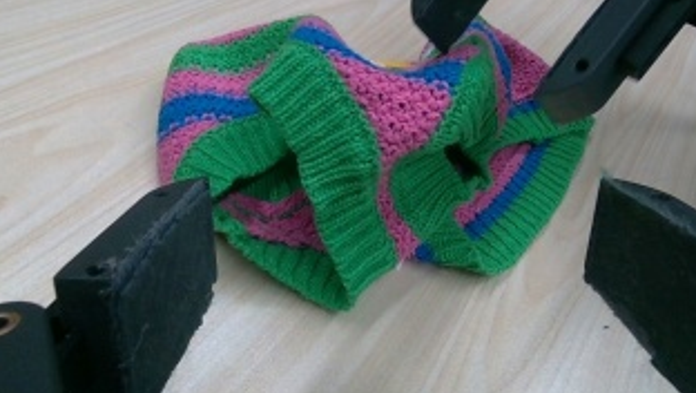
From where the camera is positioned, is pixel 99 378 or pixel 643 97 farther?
pixel 643 97

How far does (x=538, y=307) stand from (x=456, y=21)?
10.9cm

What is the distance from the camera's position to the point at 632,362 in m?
0.172

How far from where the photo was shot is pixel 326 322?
0.162 metres

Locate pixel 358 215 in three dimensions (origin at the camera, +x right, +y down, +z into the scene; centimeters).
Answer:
(0.3, 0.6, 14.5)

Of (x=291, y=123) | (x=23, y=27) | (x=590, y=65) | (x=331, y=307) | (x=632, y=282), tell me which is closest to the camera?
(x=632, y=282)

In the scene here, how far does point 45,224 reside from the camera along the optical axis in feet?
0.544

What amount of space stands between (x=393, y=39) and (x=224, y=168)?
0.544ft

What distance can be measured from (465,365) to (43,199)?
0.513ft

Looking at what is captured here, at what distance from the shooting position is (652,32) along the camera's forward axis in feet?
0.339

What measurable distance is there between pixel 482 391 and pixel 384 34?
8.16 inches

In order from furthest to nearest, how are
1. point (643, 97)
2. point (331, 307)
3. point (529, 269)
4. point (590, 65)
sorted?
point (643, 97), point (529, 269), point (331, 307), point (590, 65)

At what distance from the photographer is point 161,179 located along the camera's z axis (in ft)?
0.580

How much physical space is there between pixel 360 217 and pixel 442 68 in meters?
0.050

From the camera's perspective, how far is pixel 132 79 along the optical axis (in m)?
0.219

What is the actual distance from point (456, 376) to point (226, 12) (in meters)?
0.222

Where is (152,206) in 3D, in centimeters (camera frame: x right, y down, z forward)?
(-3.4, 0.2, 8.4)

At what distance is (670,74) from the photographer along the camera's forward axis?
325 millimetres

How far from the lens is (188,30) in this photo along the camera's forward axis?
251 millimetres

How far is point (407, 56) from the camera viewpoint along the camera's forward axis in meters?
0.275

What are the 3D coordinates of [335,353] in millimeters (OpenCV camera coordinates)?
(-4, 50, 155)

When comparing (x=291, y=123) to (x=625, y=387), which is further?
(x=625, y=387)

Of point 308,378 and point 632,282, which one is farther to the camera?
point 308,378
